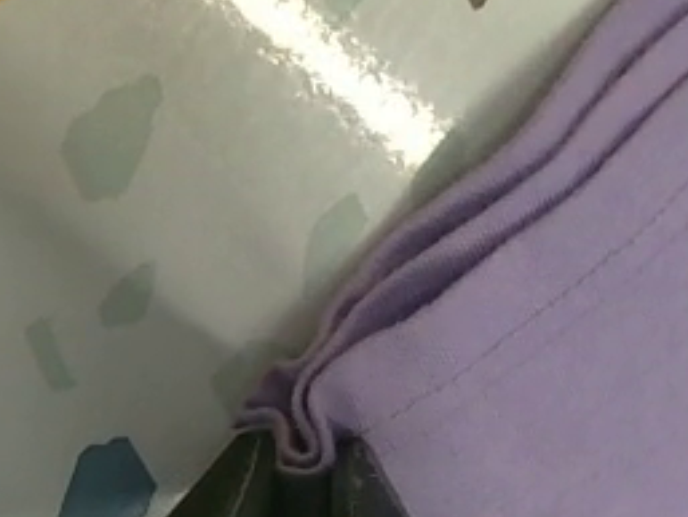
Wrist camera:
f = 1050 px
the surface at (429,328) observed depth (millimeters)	150
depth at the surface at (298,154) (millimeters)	139
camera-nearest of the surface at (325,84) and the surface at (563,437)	surface at (325,84)
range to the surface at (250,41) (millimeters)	132
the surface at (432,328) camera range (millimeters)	151
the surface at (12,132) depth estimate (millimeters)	127
